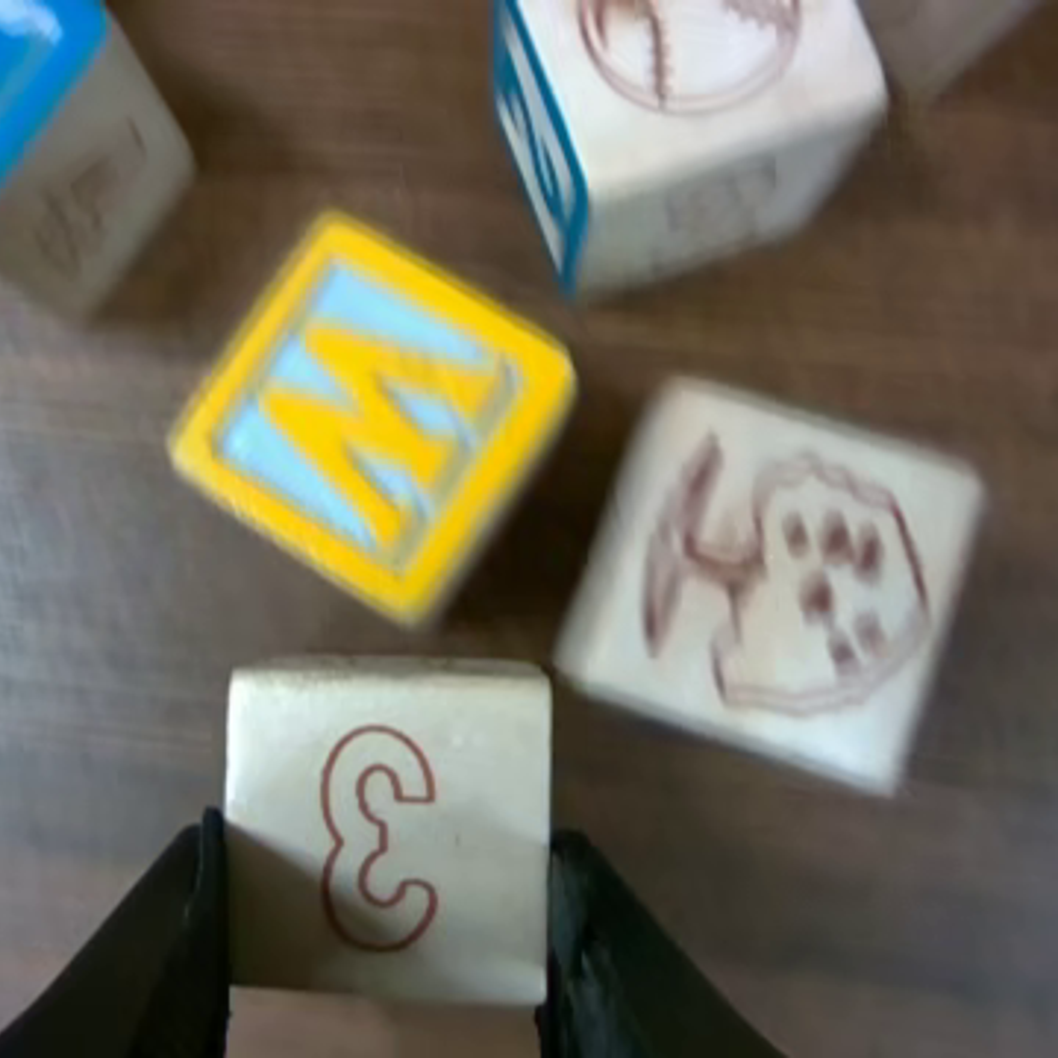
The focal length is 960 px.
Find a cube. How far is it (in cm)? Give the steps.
Pixel: (762, 615)
Endpoints: (604, 524), (945, 635)
Apparent span = √((945 - 604)² + (635 - 524)²) = 359 px
Real span ≈ 3.2 cm
Depth = focal length × real span / apparent span = 960 × 3.2 / 359 = 8.6 cm
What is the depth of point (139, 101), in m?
0.11
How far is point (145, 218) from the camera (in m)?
0.12
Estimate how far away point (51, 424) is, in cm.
12.8
